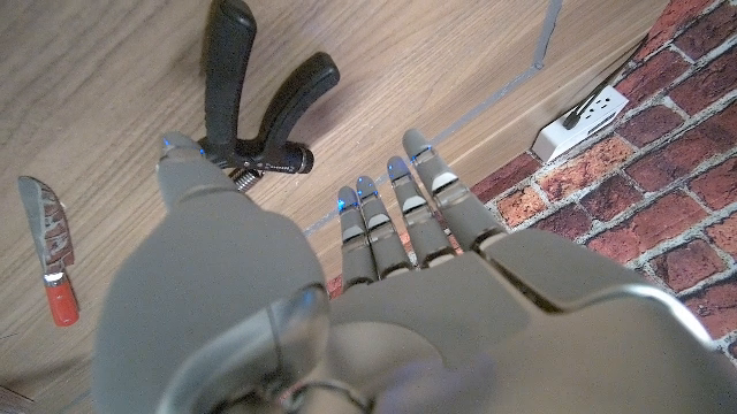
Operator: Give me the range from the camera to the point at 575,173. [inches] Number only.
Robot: 20.3
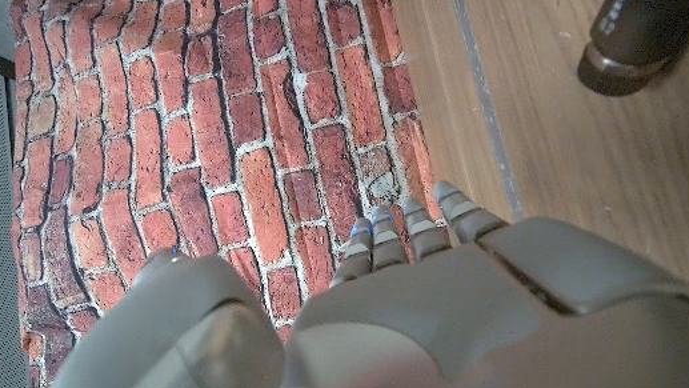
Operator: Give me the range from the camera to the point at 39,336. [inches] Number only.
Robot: 22.2
